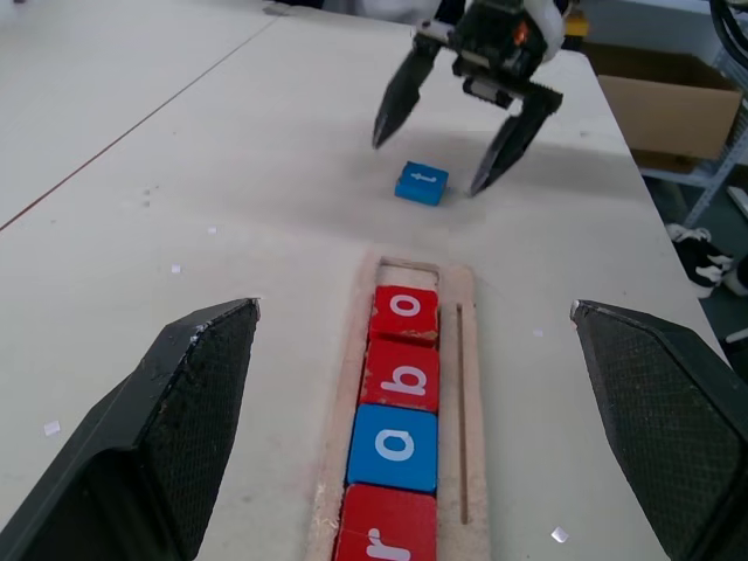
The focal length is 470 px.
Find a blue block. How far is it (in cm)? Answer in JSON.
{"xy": [393, 447], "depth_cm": 16.9}
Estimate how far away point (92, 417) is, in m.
0.062
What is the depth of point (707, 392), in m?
0.065
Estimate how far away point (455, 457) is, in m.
0.172
